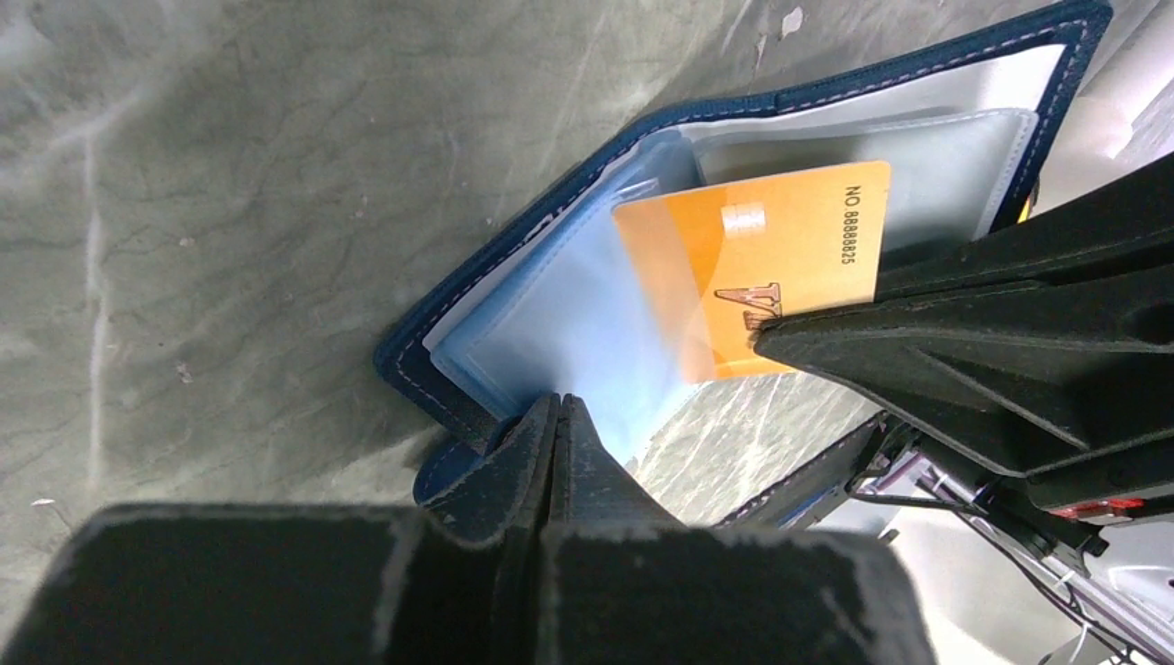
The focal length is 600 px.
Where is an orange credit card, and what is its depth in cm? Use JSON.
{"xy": [752, 250], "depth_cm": 13.7}
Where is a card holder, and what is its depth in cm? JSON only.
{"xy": [1058, 33], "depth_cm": 10.5}
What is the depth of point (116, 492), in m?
0.101
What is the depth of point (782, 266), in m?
0.140
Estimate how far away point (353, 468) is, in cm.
13.3
